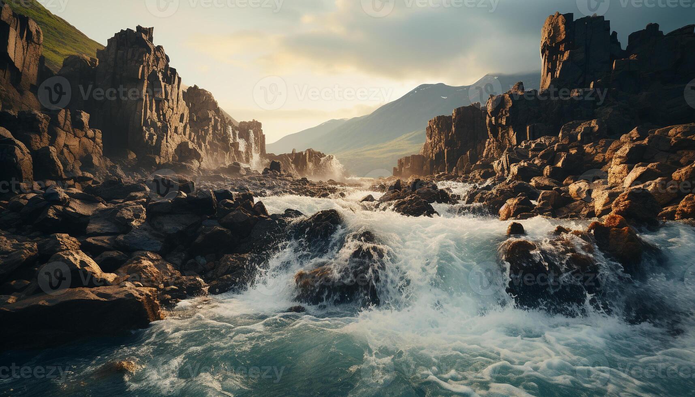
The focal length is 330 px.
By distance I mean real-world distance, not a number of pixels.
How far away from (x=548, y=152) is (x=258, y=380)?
1640 inches

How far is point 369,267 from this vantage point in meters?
17.8

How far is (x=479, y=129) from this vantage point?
3091 inches

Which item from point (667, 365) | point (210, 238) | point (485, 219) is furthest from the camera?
point (485, 219)

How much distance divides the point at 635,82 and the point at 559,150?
2794 centimetres

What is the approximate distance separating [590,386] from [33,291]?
21045 mm

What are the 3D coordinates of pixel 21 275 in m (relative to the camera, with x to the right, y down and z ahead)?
(-14.96, 3.55, 14.98)

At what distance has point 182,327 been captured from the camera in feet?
46.6

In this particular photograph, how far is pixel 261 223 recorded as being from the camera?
24.3 meters

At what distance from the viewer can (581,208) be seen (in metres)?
24.8

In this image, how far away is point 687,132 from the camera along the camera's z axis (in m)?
27.6

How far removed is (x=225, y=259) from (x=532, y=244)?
59.1 ft

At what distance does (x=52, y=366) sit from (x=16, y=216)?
42.3 feet

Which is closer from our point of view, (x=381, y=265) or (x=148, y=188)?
(x=381, y=265)

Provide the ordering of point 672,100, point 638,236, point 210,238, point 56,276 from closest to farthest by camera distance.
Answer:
point 56,276 → point 638,236 → point 210,238 → point 672,100

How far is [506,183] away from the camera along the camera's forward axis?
35375 mm

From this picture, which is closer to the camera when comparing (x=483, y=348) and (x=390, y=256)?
(x=483, y=348)

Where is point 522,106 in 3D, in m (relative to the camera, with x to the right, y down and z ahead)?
(31.37, -16.56, 58.59)

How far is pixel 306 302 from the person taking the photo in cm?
1725

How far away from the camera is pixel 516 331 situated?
1411 cm

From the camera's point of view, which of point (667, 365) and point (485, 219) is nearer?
point (667, 365)

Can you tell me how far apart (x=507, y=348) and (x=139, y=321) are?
15198 mm

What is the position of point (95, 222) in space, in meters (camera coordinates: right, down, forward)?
(-15.68, 1.50, 20.30)
